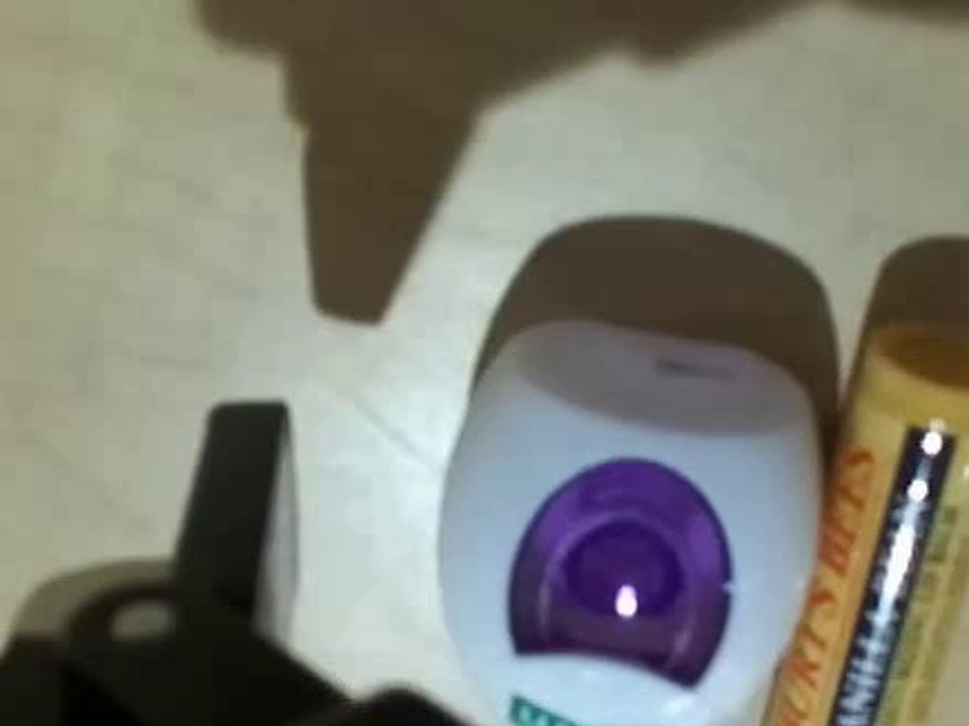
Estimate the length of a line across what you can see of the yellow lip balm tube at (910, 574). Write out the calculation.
Physical span: about 1.5 cm
Edges: (818, 551), (966, 589)
Apparent span = sqrt((966 - 818)^2 + (589 - 551)^2) = 153 px
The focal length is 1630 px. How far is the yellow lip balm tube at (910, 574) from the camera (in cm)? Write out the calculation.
Depth = focal length * physical span / apparent span = 1630 * 1.5 / 153 = 16.0 cm
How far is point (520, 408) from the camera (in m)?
0.159
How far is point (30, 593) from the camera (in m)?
0.202
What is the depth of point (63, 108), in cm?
17.3
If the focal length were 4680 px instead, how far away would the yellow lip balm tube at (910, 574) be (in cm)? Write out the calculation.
Depth = focal length * physical span / apparent span = 4680 * 1.5 / 153 = 45.9 cm
